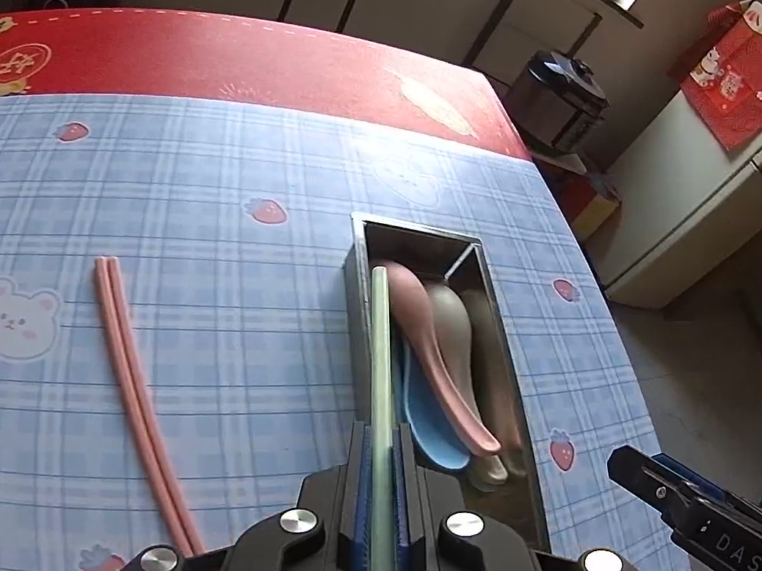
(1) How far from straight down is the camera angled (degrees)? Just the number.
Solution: 42
